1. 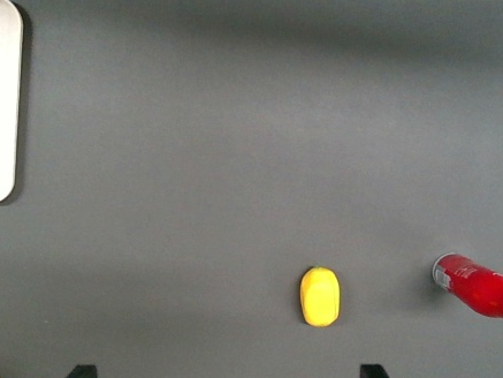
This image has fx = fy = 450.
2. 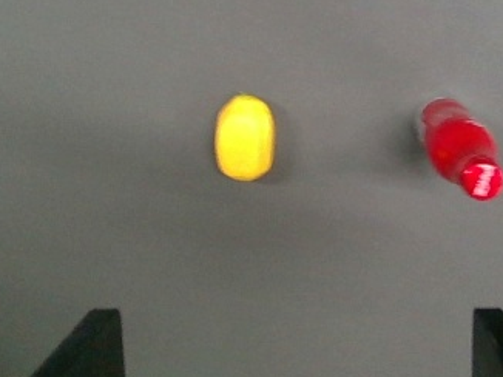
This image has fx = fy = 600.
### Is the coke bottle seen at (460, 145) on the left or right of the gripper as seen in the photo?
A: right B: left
A

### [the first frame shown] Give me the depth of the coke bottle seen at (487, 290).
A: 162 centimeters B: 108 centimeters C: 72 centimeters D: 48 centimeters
D

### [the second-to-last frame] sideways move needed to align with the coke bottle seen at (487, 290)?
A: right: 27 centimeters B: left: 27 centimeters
A

